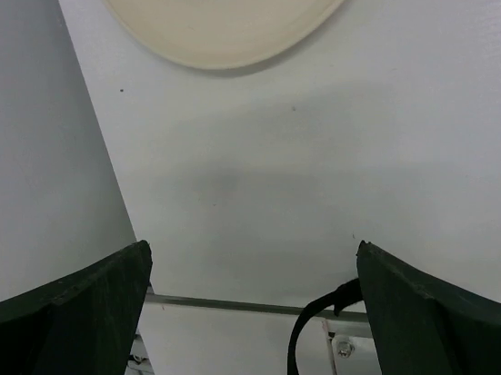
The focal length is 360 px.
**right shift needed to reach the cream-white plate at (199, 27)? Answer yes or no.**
No.

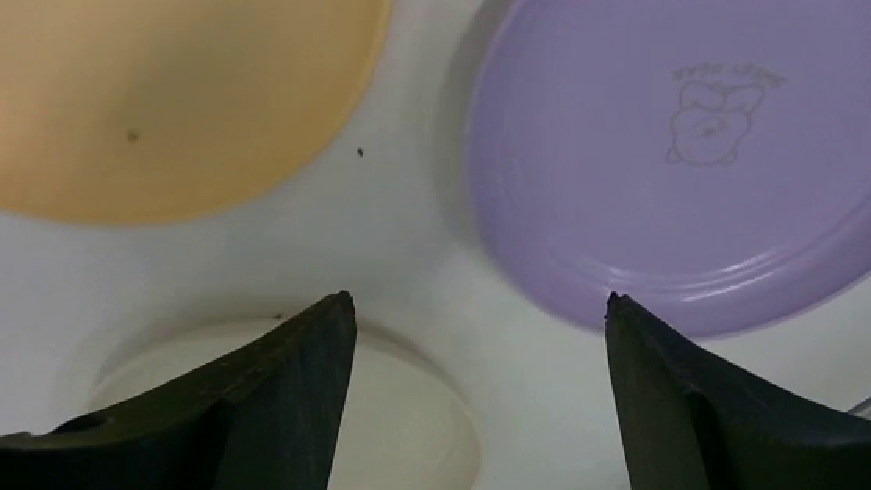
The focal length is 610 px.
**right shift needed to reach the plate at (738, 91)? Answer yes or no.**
Yes.

